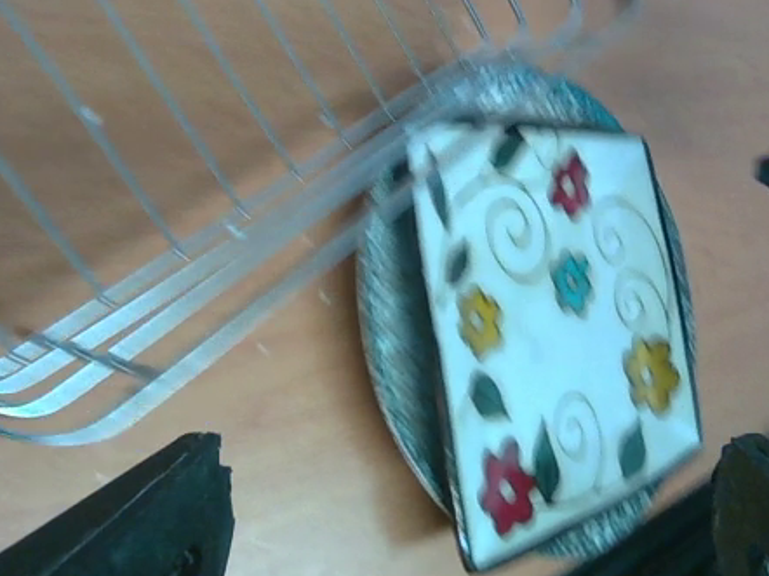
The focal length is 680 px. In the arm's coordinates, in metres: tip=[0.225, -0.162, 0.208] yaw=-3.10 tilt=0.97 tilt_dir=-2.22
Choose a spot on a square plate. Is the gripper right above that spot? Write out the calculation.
Square plate: at (555, 331)
Where the gripper would land: (92, 436)
Offset right in the image ≈ 0.222 m
Offset up in the image ≈ 0.052 m
Image right, in the arm's axes = (cos(yaw), sin(yaw)) = (cos(-3.10), sin(-3.10)) = (-0.999, -0.042)
Image up, in the arm's axes = (-sin(yaw), cos(yaw)) = (0.042, -0.999)
Move = offset right * image right + offset up * image up = 0.222 * (-0.999, -0.042) + 0.052 * (0.042, -0.999) = (-0.220, -0.061) m
New position = tip + move = (0.225, -0.162) + (-0.220, -0.061) = (0.005, -0.223) m
Length of the move = sqrt((-0.220)^2 + (-0.061)^2) = 0.228 m
Lined up (within 0.02 m)? 0.228 >= 0.02, so no
